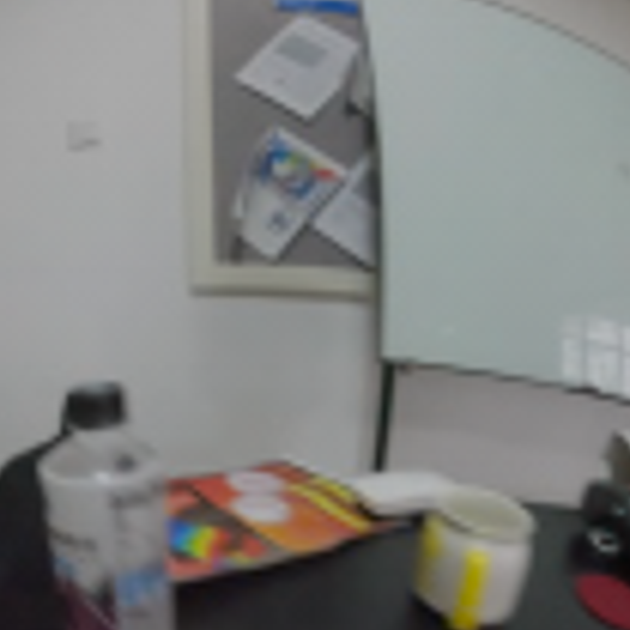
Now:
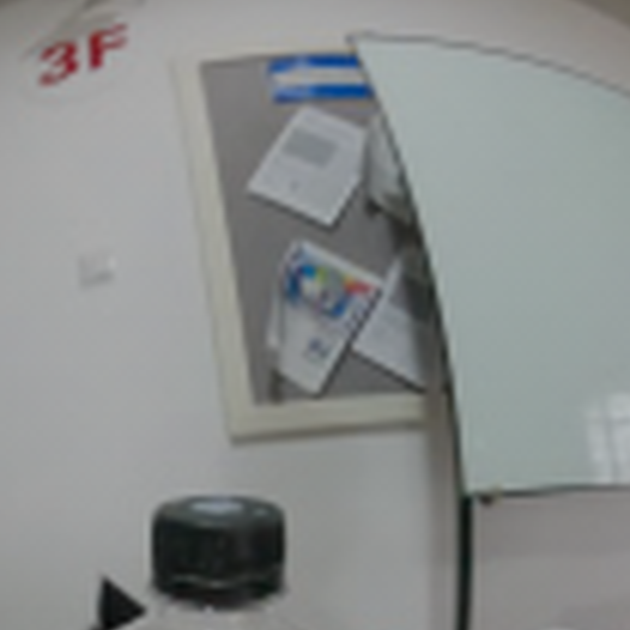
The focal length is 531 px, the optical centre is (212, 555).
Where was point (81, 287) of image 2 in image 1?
[69, 150]
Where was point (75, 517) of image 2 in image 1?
[43, 351]
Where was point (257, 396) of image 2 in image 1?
[219, 256]
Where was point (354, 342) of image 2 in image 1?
[314, 220]
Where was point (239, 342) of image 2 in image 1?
[208, 208]
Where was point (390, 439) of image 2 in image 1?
[335, 306]
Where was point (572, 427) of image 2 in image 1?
[491, 321]
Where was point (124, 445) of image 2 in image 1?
[93, 289]
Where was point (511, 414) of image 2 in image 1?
[434, 301]
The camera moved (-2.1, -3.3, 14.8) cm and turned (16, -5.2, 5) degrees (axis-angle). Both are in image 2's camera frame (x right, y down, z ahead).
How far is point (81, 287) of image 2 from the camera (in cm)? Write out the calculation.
In image 1: (69, 150)
Lens distortion: too large to triangulate
Estimated depth ≈ 111.0 cm
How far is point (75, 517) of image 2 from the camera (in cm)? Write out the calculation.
In image 1: (43, 351)
Lens distortion: too large to triangulate
Estimated depth ≈ 125.7 cm
